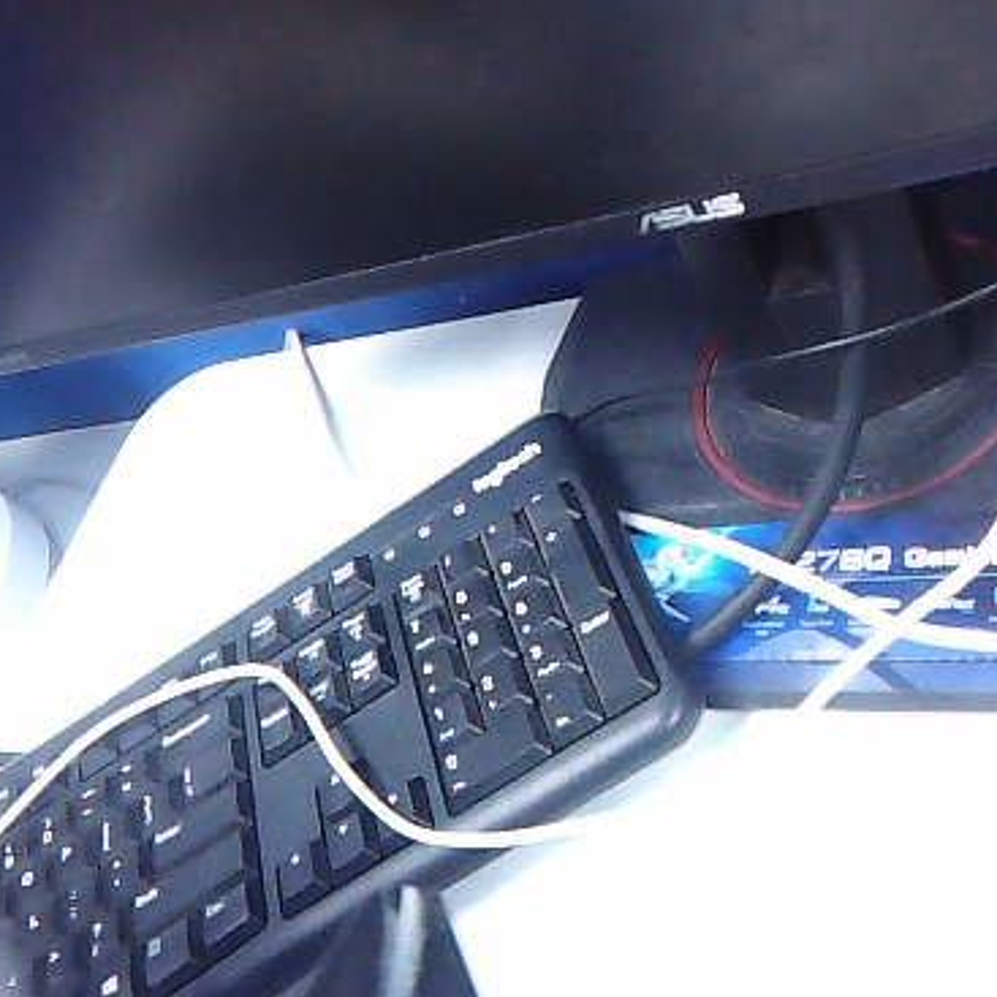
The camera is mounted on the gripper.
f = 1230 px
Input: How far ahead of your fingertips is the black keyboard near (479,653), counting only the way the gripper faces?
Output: 9.5 inches.
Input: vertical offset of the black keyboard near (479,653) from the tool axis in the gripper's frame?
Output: Down 7.5 inches.
